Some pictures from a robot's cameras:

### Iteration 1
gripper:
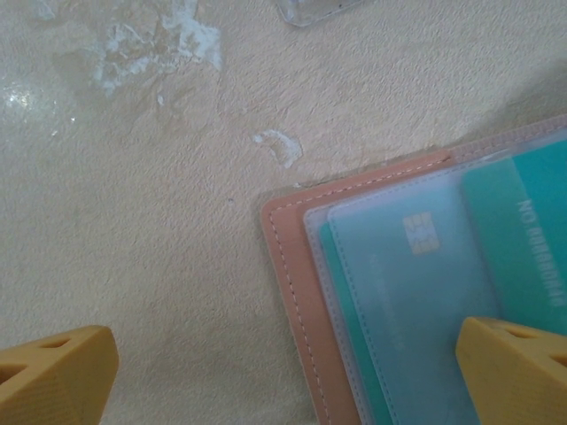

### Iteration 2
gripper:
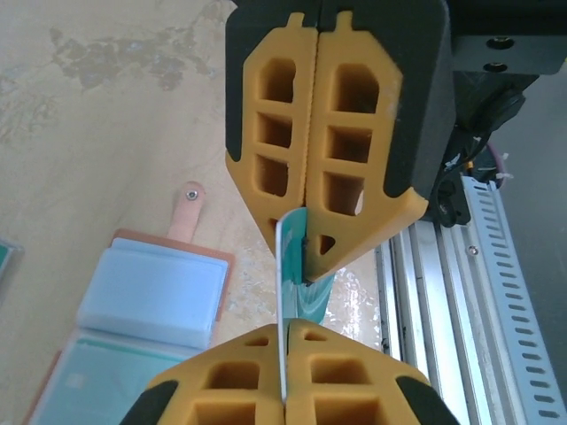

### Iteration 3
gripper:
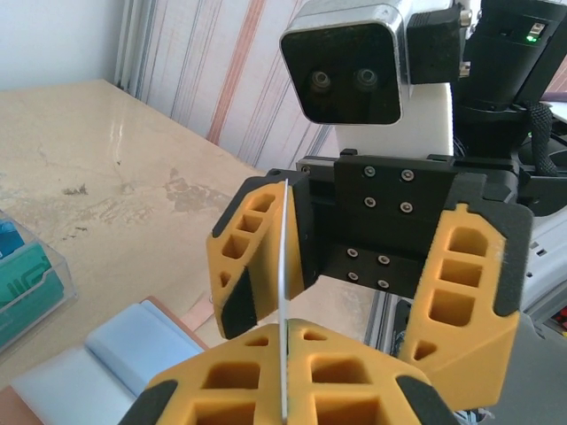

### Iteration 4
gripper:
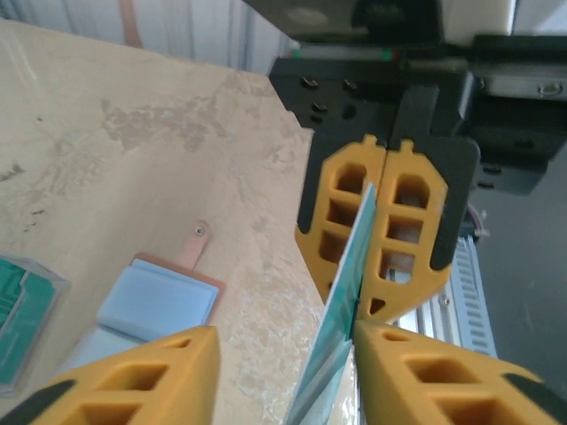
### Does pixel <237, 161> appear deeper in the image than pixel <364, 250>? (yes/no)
Yes.

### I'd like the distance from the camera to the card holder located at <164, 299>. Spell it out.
Three hundred forty-three millimetres.

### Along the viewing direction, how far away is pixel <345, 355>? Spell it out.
One hundred twelve millimetres.

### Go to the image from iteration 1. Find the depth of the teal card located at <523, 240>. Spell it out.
Ninety millimetres.

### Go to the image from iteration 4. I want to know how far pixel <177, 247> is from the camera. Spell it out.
Three hundred ninety-three millimetres.

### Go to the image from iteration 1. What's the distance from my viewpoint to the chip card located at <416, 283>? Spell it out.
Ninety-five millimetres.

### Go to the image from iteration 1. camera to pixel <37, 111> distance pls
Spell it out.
One hundred eleven millimetres.

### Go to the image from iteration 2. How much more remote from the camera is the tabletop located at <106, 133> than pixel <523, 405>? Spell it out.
Sixty-eight millimetres.

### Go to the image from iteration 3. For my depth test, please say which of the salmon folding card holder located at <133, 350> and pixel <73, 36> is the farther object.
Pixel <73, 36>.

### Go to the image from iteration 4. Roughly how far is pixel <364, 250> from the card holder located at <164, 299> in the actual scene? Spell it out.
Two hundred eighty-five millimetres.

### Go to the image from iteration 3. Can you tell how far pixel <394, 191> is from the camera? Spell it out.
One hundred forty-seven millimetres.

